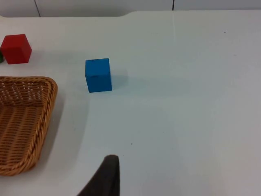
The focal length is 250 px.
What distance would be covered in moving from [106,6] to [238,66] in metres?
0.415

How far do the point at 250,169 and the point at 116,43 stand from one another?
42.0cm

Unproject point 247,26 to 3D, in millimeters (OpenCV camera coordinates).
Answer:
(309, -207, 662)

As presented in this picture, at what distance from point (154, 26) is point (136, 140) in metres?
0.365

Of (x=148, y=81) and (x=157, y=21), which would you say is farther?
(x=157, y=21)

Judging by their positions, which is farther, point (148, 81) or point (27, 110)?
point (148, 81)

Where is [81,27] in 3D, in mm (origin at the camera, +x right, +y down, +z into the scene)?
(-134, -216, 692)

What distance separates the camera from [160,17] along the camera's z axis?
27.82 inches

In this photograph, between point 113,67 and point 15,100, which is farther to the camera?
point 113,67

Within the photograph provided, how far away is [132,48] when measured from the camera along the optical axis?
2.044ft

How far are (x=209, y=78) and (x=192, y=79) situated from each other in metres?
0.037

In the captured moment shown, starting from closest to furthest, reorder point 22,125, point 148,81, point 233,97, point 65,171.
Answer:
point 65,171, point 22,125, point 233,97, point 148,81

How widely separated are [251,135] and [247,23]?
368mm

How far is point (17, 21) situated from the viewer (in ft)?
2.371

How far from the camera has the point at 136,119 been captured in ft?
1.574

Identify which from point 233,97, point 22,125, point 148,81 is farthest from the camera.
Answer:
point 148,81

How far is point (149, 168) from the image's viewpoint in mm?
413

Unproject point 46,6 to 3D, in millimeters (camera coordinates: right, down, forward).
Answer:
(-248, -293, 745)

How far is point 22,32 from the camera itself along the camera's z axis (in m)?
0.684

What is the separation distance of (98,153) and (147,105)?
138 millimetres

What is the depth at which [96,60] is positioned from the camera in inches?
20.47

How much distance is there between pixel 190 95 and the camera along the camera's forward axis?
0.515 meters

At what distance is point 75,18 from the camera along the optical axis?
2.364ft
